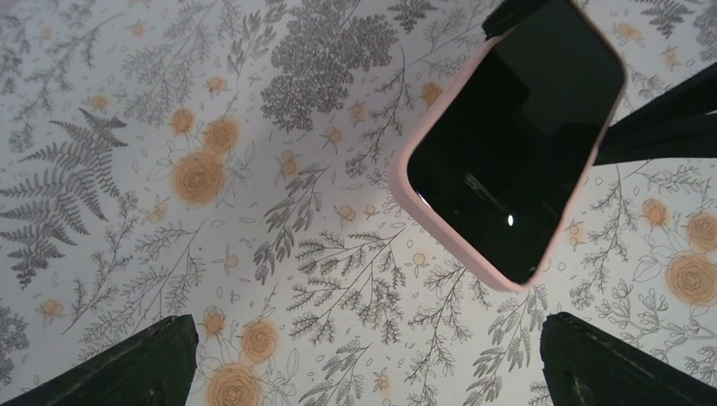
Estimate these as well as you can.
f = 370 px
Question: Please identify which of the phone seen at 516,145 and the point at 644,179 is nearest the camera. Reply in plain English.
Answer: Between the phone seen at 516,145 and the point at 644,179, the one more in the foreground is the phone seen at 516,145.

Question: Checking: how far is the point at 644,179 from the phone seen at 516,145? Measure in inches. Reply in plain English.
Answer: A string stretched from the point at 644,179 to the phone seen at 516,145 would measure 8.6 inches.

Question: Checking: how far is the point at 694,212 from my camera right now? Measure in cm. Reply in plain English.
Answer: The point at 694,212 appears at a camera distance of 28.9 centimeters.

